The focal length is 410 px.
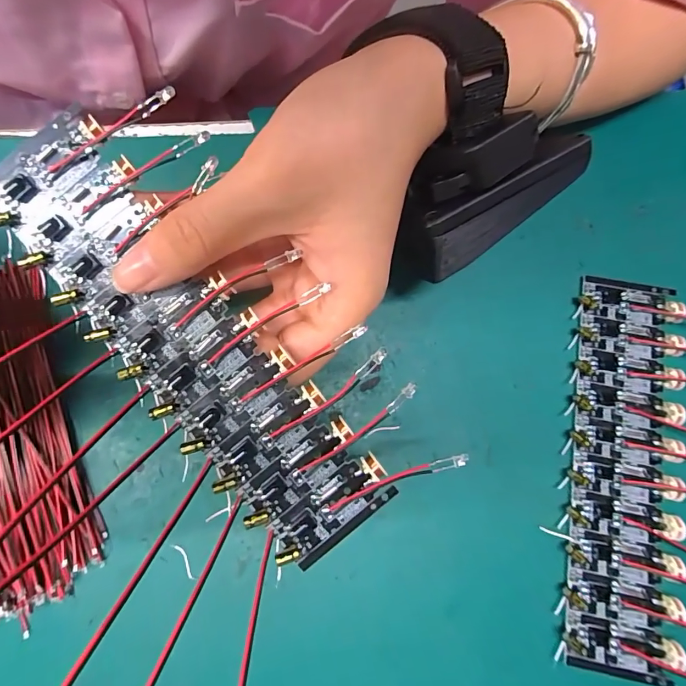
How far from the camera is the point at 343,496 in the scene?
0.476 ft

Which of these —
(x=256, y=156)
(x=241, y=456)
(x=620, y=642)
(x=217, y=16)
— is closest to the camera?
(x=256, y=156)

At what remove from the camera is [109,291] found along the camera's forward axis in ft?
0.416

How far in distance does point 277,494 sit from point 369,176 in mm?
107

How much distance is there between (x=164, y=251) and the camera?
11.2 centimetres

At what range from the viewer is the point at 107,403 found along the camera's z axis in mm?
184

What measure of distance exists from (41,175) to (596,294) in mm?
237

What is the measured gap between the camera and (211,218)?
0.358ft

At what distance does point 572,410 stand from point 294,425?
135 millimetres

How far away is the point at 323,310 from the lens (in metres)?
0.135

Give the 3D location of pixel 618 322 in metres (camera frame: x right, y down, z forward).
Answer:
(0.128, -0.011, 0.209)

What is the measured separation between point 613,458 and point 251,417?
0.163 m

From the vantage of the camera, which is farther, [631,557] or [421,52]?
[631,557]

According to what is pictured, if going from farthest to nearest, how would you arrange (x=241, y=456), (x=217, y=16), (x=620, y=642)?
(x=620, y=642), (x=217, y=16), (x=241, y=456)

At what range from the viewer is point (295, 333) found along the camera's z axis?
140 millimetres

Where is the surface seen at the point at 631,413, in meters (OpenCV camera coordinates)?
(0.128, 0.030, 0.204)

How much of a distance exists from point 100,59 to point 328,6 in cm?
12.0

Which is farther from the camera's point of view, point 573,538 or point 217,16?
point 573,538

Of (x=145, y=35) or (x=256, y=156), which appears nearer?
(x=256, y=156)

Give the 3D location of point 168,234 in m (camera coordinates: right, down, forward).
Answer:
(-0.050, -0.031, 0.110)

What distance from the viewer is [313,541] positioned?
146 mm

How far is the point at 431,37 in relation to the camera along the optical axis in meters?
0.121

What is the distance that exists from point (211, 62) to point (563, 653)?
0.312 metres
